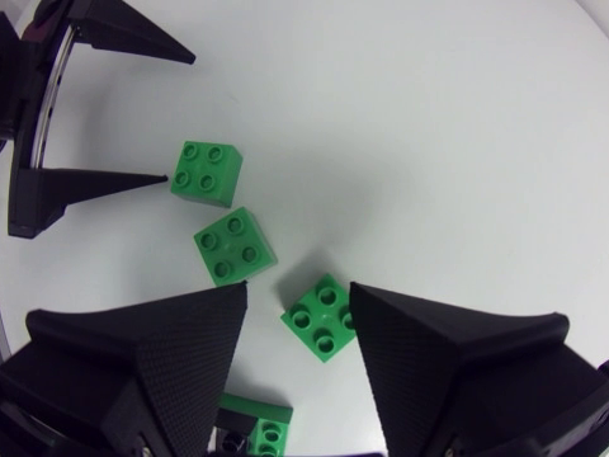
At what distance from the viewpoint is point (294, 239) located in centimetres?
15.5

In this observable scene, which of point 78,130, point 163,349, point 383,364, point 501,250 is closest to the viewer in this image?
point 163,349

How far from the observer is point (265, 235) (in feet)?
0.515

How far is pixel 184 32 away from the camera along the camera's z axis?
18.9 centimetres

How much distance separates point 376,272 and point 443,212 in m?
0.051

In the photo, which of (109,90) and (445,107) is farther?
(109,90)

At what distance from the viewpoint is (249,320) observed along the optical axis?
5.95 inches

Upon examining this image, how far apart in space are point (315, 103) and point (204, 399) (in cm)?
16.3

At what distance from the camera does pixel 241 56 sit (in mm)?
177

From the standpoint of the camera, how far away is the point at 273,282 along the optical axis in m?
0.153

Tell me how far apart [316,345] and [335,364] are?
0.097 feet

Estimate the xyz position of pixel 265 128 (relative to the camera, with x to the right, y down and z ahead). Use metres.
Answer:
(-0.023, -0.060, 0.166)

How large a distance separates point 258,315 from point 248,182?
75 mm

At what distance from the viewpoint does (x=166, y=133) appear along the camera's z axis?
0.567 feet

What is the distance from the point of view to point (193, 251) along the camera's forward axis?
0.159m

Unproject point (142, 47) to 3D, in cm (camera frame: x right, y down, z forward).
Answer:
(-9.7, -10.7, 12.8)

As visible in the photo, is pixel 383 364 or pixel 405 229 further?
pixel 405 229

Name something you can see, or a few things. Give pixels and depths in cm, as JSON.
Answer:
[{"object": "loose green brick", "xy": [320, 316], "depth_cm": 13.0}]
